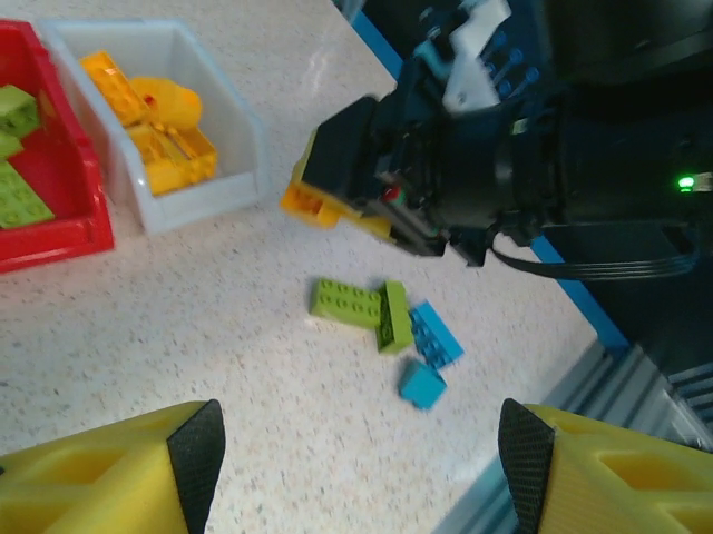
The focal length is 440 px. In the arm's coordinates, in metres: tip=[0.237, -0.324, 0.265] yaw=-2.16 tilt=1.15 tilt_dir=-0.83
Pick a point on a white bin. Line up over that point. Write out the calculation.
White bin: pixel (162, 49)
Going straight down, the gripper lands at: (182, 518)
Offset right in the picture ≈ -0.115 m
Offset up in the picture ≈ 0.374 m
Picture right, in the arm's axes = (cos(yaw), sin(yaw)) = (cos(-2.16), sin(-2.16)) = (-0.556, -0.831)
Picture up, in the arm's axes = (-sin(yaw), cos(yaw)) = (0.831, -0.556)
Move = offset right × picture right + offset up × picture up = -0.115 × (-0.556, -0.831) + 0.374 × (0.831, -0.556) = (0.375, -0.112) m
Goal = tip + move = (0.237, -0.324) + (0.375, -0.112) = (0.612, -0.436) m
Distance to move = √(0.375² + (-0.112)²) = 0.391 m
Lined up before moving (within 0.02 m)? 0.391 ≥ 0.02, so no
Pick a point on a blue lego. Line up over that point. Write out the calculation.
Blue lego: pixel (437, 344)
Going straight down, the gripper lands at: (182, 518)
Offset right in the picture ≈ 0.193 m
Offset up in the picture ≈ 0.151 m
Picture right, in the arm's axes = (cos(yaw), sin(yaw)) = (cos(-2.16), sin(-2.16)) = (-0.556, -0.831)
Picture up, in the arm's axes = (-sin(yaw), cos(yaw)) = (0.831, -0.556)
Move = offset right × picture right + offset up × picture up = 0.193 × (-0.556, -0.831) + 0.151 × (0.831, -0.556) = (0.018, -0.244) m
Goal = tip + move = (0.237, -0.324) + (0.018, -0.244) = (0.255, -0.568) m
Distance to move = √(0.018² + (-0.244)²) = 0.245 m
Lined up before moving (within 0.02 m)? 0.245 ≥ 0.02, so no
